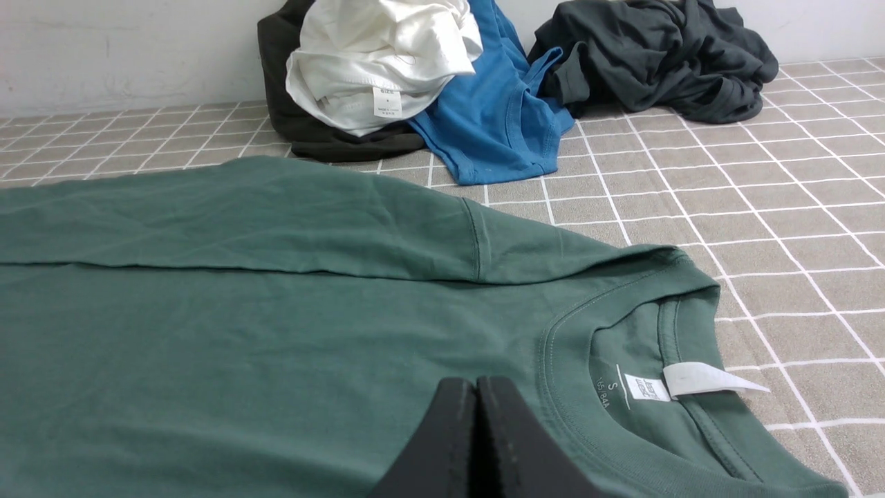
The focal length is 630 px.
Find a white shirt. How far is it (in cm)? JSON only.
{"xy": [397, 45], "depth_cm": 58.3}
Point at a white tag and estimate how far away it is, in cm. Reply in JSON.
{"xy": [388, 101], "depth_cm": 57.1}
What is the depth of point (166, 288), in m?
0.428
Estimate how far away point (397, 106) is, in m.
0.575
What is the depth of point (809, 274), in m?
0.391
